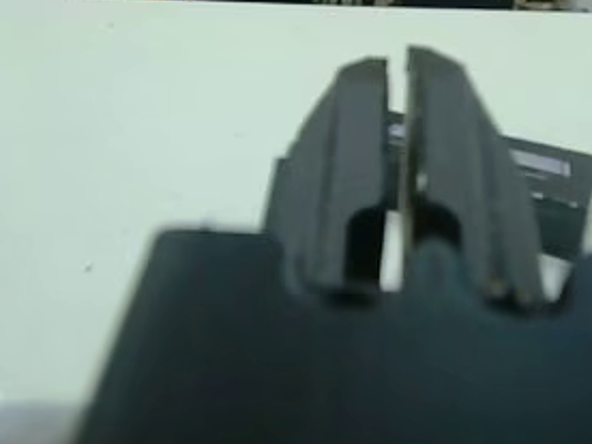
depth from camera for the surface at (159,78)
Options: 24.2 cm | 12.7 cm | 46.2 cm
46.2 cm

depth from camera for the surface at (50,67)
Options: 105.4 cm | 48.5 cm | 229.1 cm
48.5 cm

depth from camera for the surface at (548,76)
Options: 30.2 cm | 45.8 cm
45.8 cm

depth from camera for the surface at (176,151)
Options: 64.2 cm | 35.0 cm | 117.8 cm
35.0 cm

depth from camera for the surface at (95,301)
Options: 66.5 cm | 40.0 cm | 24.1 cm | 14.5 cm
24.1 cm

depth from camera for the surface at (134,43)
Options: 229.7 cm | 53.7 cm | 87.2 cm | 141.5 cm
53.7 cm

